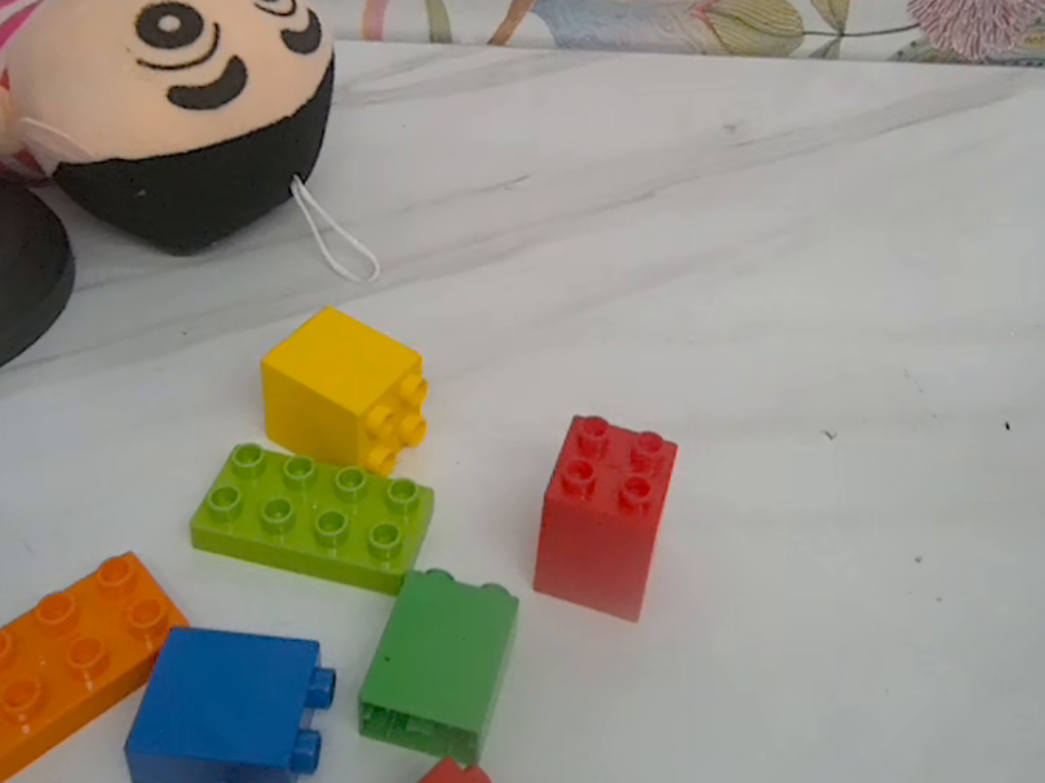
> Estimate the width of the yellow brick at <347, 387>: is it above 2 cm?
yes
> Right or left: which way would the yellow brick at <347, 387> need to move to be horizontally centred in the frame?
right
